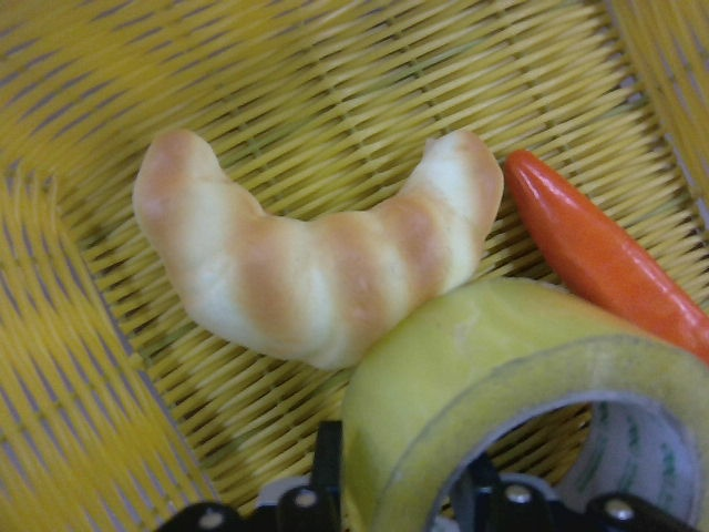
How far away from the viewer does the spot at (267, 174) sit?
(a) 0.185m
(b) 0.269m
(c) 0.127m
a
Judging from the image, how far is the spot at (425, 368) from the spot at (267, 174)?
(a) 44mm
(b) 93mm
b
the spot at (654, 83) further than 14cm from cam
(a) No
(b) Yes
b
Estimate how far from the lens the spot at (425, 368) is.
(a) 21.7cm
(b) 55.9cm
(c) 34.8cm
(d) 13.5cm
d
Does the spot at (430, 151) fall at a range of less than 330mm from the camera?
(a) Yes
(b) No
a
